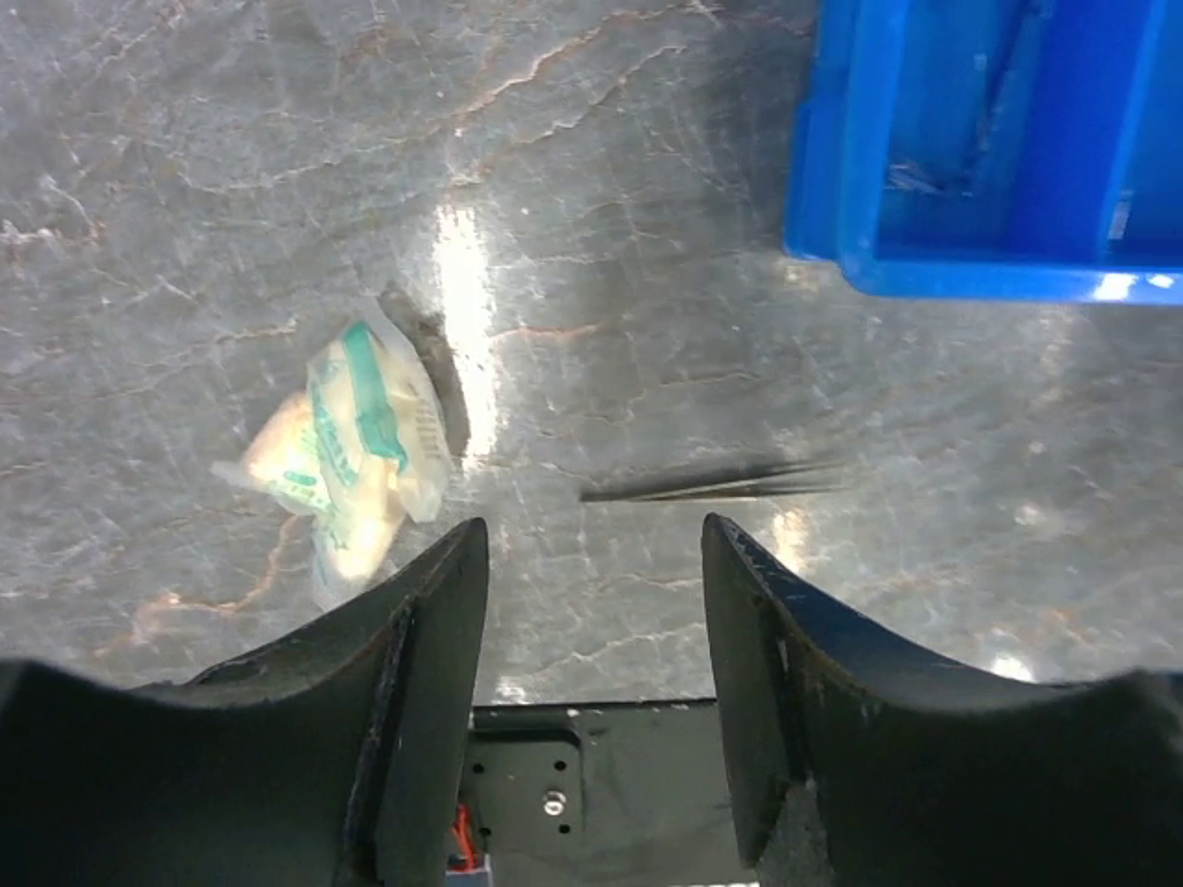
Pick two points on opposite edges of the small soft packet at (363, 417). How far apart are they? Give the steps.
Actual span: about 4.5 cm
Edge pixels: (314, 427), (438, 403)
Span in pixels = sqrt((438 - 314)^2 + (427 - 403)^2) = 126 px
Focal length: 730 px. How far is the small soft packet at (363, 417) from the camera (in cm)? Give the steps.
Depth = focal length * actual span / span in pixels = 730 * 4.5 / 126 = 26.1 cm
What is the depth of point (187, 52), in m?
0.259
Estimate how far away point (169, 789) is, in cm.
4.6
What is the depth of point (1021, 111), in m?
0.266
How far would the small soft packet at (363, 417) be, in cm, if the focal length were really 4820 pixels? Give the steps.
Depth = focal length * actual span / span in pixels = 4820 * 4.5 / 126 = 172.1 cm
